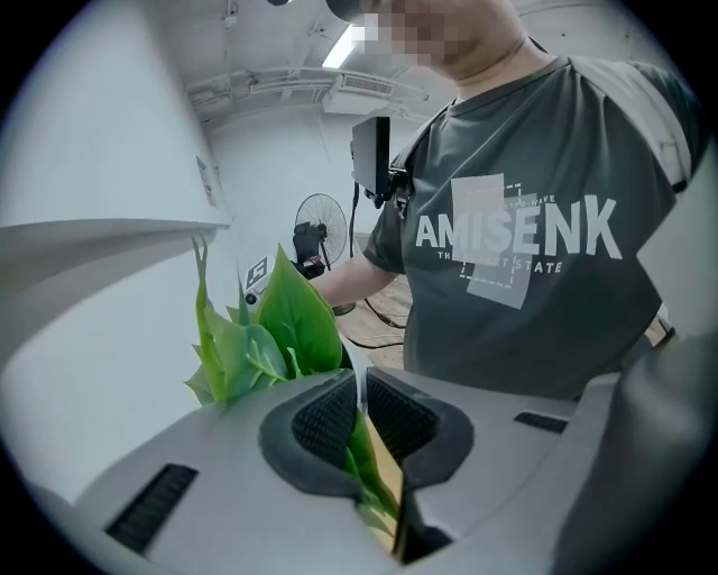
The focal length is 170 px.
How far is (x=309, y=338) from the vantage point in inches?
4.16

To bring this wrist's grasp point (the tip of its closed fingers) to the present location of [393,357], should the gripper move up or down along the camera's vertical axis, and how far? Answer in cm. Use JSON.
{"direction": "down", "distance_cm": 58.0}

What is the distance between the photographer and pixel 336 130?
2226 millimetres

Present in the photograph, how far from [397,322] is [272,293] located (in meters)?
1.840

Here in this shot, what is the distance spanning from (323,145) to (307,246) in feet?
5.605

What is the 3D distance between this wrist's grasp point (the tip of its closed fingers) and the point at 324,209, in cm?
218.3

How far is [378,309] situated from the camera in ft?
6.973

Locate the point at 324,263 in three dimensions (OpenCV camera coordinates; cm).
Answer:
(-51.6, -35.8, 252.4)

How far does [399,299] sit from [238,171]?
2956 mm

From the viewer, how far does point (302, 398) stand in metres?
0.067

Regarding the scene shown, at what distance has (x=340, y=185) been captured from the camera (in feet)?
8.365

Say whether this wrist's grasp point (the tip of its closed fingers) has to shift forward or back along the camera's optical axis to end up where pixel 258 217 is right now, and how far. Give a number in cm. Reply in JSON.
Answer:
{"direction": "forward", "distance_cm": 206.2}

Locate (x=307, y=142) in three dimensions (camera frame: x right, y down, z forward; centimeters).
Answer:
(-80.0, -228.5, 212.5)

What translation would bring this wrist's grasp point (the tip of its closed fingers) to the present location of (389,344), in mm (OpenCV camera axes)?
(296, 508, 1482)

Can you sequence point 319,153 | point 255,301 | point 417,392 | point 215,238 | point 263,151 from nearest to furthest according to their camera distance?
point 417,392, point 255,301, point 215,238, point 263,151, point 319,153

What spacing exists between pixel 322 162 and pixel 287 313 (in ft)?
9.981

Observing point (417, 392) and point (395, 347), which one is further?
point (395, 347)

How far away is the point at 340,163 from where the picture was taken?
2.437 m

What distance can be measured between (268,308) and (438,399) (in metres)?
0.108

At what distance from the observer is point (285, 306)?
0.104 meters

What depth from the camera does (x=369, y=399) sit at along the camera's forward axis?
0.099 m

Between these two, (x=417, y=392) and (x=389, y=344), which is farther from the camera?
(x=389, y=344)

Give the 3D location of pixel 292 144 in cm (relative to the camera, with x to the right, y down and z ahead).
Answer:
(-102.0, -219.2, 204.2)

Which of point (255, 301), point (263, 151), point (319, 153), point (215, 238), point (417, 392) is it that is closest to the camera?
point (417, 392)

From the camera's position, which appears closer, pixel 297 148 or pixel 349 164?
pixel 297 148

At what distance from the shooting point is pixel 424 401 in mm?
61
